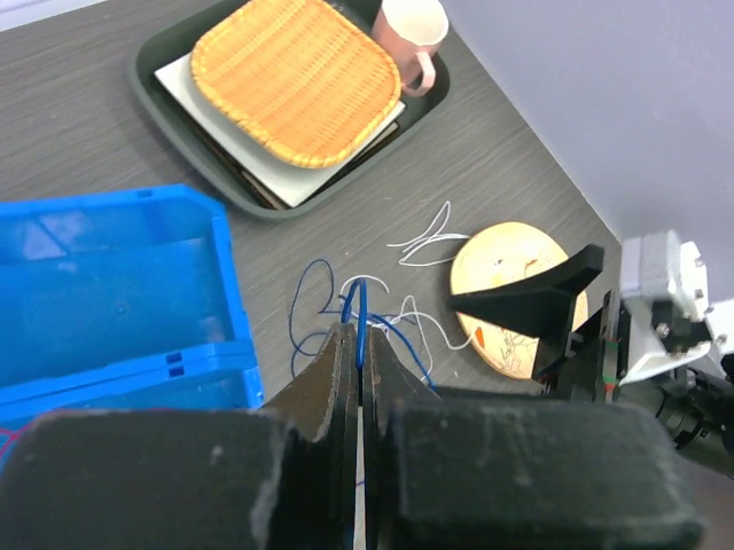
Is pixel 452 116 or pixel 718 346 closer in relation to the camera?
pixel 718 346

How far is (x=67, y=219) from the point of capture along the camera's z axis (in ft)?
1.199

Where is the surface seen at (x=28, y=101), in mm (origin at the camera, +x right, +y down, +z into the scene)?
(-357, -185, 468)

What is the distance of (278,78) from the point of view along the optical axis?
0.498 meters

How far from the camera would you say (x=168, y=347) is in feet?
1.464

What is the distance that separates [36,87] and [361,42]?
1.172 ft

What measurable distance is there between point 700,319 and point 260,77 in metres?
0.459

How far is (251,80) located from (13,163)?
25.4 cm

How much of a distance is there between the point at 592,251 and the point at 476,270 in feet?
0.927

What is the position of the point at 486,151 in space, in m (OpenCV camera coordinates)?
(0.170, -0.180, 0.645)

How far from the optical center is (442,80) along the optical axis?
0.583 meters

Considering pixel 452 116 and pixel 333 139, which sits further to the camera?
pixel 452 116

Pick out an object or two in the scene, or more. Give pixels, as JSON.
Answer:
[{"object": "blue wire", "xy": [359, 300]}]

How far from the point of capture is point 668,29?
52.5 centimetres

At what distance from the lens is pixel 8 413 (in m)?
0.306

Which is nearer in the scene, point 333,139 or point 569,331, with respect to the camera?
point 569,331

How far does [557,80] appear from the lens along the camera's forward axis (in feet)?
2.131

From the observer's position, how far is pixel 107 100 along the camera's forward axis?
49.4 cm
